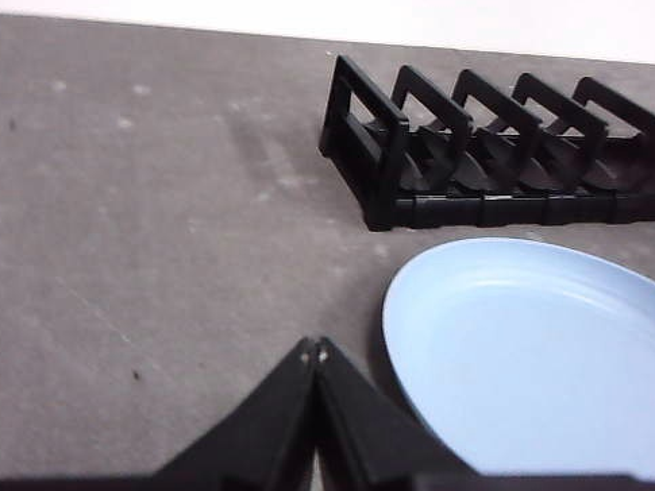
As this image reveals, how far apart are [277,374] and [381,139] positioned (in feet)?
1.187

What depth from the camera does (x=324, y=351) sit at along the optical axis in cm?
12.2

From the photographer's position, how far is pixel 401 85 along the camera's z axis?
461mm

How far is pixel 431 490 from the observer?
5.6 cm

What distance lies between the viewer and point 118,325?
0.943 feet

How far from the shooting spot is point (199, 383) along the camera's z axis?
10.55 inches

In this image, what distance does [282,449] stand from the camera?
0.088m

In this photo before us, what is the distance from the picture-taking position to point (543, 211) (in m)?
0.444

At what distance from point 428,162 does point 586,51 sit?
0.578 meters

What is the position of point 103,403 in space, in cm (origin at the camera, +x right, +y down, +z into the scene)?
(-9.2, 6.5, 25.1)

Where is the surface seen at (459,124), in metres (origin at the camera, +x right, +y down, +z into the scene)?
(0.085, -0.078, 0.395)

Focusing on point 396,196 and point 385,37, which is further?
point 385,37

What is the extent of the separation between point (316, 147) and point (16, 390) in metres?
0.303

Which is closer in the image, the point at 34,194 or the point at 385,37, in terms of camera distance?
the point at 34,194

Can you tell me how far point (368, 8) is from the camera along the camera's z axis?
754 millimetres

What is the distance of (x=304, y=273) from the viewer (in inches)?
13.75

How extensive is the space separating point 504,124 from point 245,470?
0.479 metres

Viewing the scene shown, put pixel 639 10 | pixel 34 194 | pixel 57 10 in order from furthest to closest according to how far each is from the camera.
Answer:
pixel 639 10
pixel 57 10
pixel 34 194

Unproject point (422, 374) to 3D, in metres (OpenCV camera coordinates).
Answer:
(0.045, 0.061, 0.294)

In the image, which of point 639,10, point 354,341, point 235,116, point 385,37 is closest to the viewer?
point 354,341

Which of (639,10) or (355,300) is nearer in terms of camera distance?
(355,300)

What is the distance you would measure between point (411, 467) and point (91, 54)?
57.5cm
